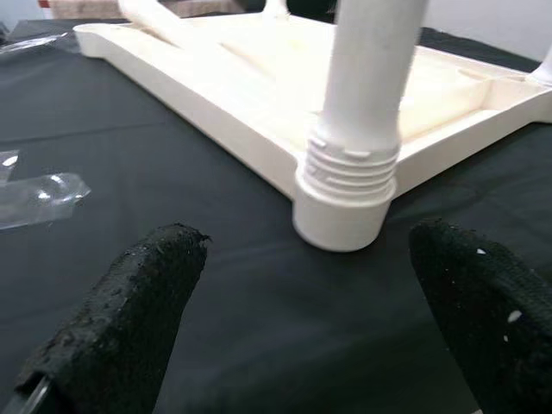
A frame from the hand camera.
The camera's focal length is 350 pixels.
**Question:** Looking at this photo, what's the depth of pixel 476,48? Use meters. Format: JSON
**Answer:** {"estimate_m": 0.692}

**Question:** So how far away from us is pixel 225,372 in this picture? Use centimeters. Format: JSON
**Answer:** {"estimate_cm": 14.7}

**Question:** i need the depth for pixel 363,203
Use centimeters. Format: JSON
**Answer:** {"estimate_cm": 18.2}

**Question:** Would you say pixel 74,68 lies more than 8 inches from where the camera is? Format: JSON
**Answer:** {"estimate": true}

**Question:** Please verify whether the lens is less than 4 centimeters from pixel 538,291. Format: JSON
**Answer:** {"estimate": false}

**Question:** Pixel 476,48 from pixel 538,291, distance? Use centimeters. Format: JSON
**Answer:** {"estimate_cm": 78.8}

